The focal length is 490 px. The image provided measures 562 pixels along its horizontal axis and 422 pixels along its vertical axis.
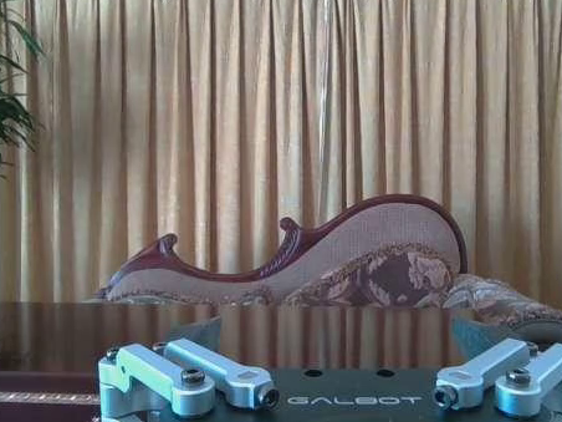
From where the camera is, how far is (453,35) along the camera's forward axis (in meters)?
2.699

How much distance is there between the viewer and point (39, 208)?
9.651 ft

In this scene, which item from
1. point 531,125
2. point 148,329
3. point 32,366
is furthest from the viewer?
point 531,125

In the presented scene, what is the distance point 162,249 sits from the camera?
231.7cm

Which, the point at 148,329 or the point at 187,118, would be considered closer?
the point at 148,329

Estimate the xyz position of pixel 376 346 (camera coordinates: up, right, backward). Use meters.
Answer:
(-0.220, 0.154, -0.778)

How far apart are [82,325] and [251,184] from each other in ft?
6.330

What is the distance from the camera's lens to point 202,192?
2825 millimetres

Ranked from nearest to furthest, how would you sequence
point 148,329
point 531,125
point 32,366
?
point 32,366 → point 148,329 → point 531,125

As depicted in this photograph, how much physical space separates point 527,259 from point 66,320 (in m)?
2.432

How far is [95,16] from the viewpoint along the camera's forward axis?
9.499 ft

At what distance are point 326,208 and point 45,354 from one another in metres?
2.084

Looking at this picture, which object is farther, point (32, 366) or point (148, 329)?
point (148, 329)

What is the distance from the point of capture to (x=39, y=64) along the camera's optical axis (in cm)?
292.8

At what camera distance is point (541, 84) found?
8.658 feet

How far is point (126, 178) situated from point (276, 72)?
1.066 metres

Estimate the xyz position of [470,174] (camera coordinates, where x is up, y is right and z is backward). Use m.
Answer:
(0.203, 1.065, -2.665)

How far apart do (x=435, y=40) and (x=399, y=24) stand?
225 mm

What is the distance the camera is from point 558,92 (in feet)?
8.640

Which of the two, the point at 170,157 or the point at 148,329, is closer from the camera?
the point at 148,329

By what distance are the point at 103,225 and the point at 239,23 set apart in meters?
1.414

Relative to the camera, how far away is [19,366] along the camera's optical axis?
0.707 m

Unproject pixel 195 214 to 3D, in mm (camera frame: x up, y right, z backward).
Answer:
(-22, -488, -2854)
